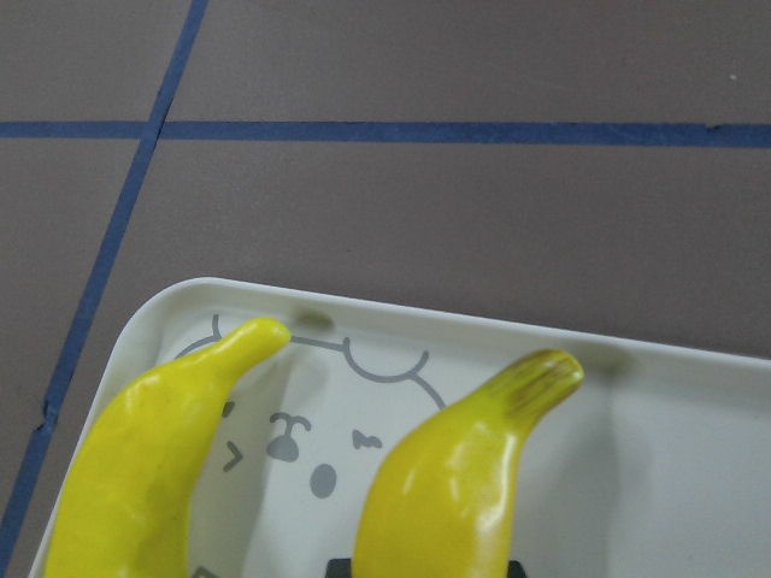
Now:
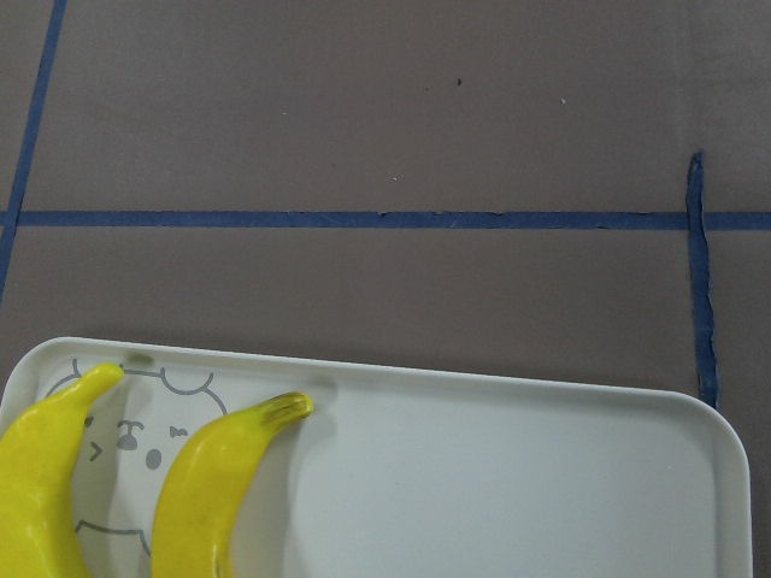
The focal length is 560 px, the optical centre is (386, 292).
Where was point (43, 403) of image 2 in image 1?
[169, 368]
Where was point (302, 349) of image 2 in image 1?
[581, 327]
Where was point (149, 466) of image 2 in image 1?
[316, 492]
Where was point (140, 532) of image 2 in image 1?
out of view
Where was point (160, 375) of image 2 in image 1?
[343, 347]
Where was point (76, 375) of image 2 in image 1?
[216, 337]
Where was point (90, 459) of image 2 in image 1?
[224, 469]
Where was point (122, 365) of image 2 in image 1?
[287, 326]
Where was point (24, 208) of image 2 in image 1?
[170, 118]
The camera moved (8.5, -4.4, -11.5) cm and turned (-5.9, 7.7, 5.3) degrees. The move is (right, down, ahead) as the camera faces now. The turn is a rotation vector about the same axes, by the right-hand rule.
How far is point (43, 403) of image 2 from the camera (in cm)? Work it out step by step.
Same point in image 1: (169, 368)
Lens distortion: small
Corrected for the turn = (169, 368) rotated by (5.9, -7.7, -5.3) degrees = (86, 337)
Disparity in y = 337 - 403 = -66 px
Pixels from centre = 337 - 292 = 45 px
Depth = (focal length * move down - pixels from centre * move ahead) / disparity = (560 * (-4.4) - 45 * (-11.5)) / (-66) = (-2464 - (-517.5)) / (-66) = -1946.5 / (-66) = 29.5 cm
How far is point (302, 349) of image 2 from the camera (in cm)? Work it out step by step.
Same point in image 1: (581, 327)
Lens distortion: small
Corrected for the turn = (581, 327) rotated by (5.9, -7.7, -5.3) degrees = (500, 255)
Disparity in x = 500 - 302 = 198 px
Pixels from centre = 500 - 386 = 114 px
Depth = (focal length * move right - pixels from centre * move ahead) / disparity = (560 * 8.5 - 114 * (-11.5)) / 198 = (4760 - (-1311)) / 198 = 6071 / 198 = 30.7 cm
